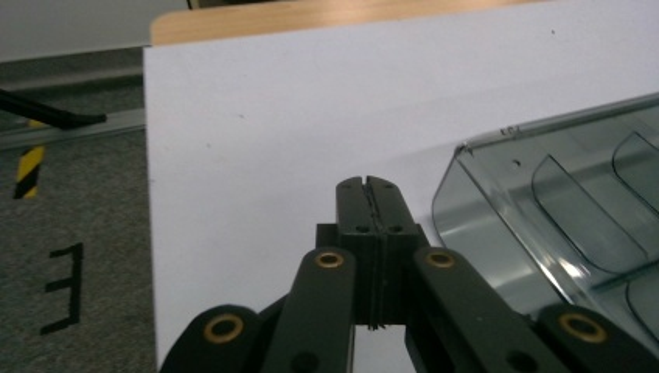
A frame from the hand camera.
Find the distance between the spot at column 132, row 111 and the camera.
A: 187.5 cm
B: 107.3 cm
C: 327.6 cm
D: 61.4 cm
B
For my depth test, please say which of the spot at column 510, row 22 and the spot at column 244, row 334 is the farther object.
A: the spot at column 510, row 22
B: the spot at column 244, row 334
A
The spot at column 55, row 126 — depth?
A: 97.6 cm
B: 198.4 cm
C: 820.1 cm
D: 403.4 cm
A
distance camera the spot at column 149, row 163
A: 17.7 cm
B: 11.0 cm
A
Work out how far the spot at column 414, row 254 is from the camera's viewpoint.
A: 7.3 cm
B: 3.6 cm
A
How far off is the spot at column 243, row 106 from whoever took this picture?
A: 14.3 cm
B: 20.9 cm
B
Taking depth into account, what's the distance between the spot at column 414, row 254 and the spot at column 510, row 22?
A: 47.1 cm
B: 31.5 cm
B
